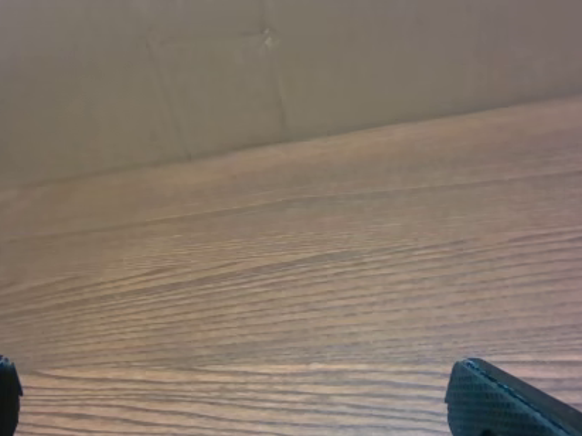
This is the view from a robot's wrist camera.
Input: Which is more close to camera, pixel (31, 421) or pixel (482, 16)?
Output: pixel (31, 421)
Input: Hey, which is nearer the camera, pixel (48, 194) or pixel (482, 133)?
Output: pixel (482, 133)
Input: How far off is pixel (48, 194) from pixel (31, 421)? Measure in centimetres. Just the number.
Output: 43.3
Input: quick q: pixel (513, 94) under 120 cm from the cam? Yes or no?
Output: yes
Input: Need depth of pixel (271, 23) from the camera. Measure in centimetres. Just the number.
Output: 55.4
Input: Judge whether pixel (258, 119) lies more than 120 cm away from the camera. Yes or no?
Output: no
